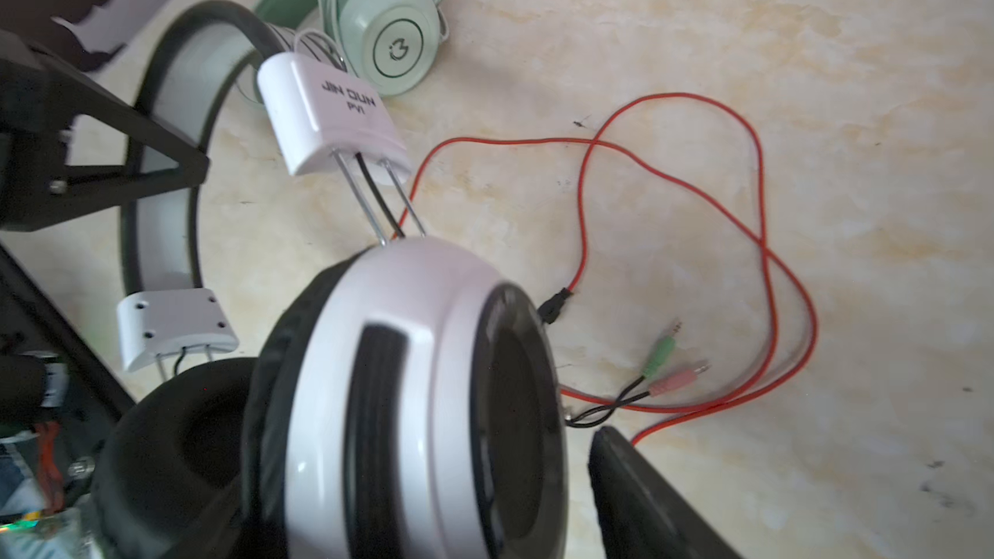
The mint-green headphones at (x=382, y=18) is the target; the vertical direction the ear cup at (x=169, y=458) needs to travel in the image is up.
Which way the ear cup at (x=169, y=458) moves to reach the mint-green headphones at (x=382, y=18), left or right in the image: right.
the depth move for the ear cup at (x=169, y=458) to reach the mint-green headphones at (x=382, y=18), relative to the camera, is farther
